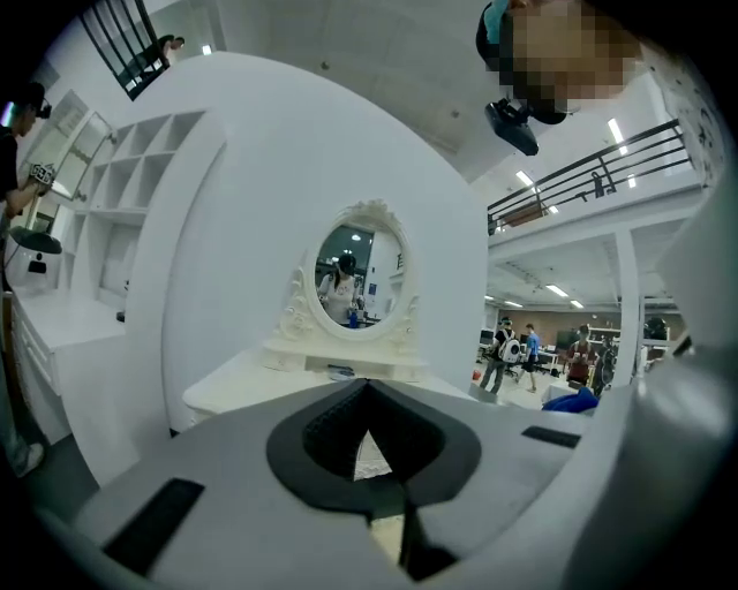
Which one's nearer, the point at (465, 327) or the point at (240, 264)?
point at (240, 264)
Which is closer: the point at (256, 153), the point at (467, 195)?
point at (256, 153)
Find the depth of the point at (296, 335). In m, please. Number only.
0.72
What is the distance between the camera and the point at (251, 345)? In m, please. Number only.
0.69
